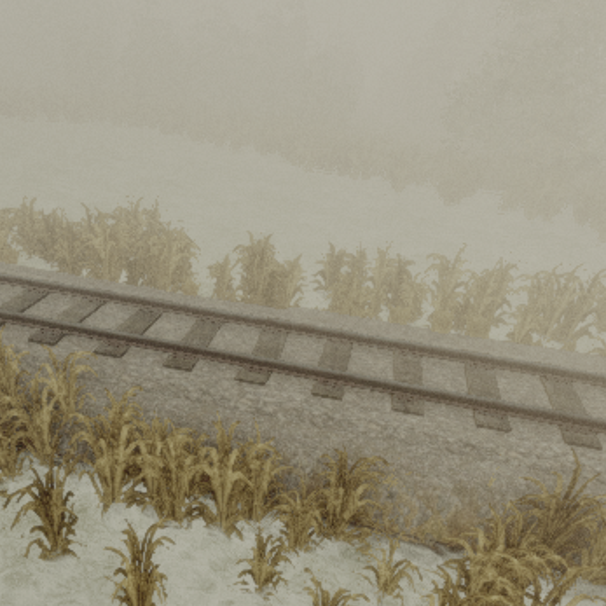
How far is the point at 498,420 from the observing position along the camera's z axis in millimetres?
8534

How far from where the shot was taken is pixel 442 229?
2263 cm

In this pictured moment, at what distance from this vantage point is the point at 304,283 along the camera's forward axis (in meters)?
16.3

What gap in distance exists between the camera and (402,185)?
26534 mm

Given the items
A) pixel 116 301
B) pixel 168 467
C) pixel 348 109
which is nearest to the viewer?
pixel 168 467

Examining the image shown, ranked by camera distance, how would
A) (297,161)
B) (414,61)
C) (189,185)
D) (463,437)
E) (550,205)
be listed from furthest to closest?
(414,61) → (297,161) → (189,185) → (550,205) → (463,437)

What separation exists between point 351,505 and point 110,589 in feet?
10.1

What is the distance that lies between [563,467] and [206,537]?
196 inches

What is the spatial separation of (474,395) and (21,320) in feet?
25.2

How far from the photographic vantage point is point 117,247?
13.1m

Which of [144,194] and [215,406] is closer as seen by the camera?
[215,406]

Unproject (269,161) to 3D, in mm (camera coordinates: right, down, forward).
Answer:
(-2035, -7492, 32495)

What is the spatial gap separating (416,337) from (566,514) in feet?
17.4

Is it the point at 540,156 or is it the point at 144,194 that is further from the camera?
the point at 540,156

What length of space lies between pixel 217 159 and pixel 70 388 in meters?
26.6

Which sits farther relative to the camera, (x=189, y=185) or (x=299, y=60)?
(x=299, y=60)

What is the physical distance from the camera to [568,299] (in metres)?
13.2

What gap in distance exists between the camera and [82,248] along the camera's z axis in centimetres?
1371

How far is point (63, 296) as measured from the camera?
10967 mm
